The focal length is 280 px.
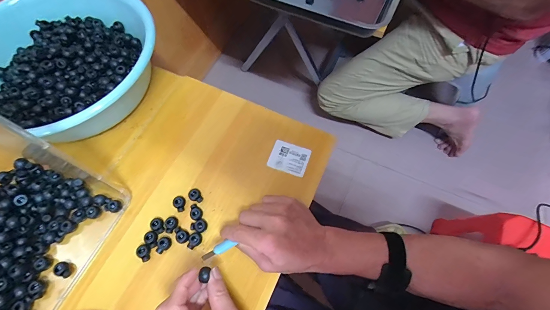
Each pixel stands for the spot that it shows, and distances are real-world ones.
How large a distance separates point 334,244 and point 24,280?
389 millimetres

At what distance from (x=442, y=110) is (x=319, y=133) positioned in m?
0.536

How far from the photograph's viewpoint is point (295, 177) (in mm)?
420

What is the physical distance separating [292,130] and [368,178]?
54.0 centimetres

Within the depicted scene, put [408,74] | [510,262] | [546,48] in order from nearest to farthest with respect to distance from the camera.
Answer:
[510,262], [408,74], [546,48]

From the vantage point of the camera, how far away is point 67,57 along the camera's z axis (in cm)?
42.1

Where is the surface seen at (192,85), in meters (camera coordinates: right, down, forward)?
(-0.142, -0.119, 0.477)

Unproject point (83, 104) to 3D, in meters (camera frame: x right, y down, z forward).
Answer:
(-0.285, -0.076, 0.412)

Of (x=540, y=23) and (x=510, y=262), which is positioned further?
(x=540, y=23)

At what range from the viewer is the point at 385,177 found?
898 millimetres

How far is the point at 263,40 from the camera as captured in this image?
2.927 feet

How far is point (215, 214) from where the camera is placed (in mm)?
398

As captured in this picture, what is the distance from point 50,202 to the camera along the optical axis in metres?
0.376

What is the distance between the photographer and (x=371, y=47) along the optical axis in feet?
2.523

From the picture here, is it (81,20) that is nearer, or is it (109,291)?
(109,291)

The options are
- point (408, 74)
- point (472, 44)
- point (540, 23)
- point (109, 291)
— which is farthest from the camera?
point (408, 74)

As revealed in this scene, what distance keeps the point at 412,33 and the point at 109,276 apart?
30.35 inches

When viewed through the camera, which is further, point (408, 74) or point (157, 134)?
point (408, 74)

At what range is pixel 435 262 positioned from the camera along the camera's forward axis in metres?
0.328

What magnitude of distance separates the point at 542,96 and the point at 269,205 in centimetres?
94.4

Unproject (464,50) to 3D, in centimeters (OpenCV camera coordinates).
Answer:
(41.2, -22.8, 60.5)

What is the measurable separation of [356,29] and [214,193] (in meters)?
0.375

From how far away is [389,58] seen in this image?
0.717 m
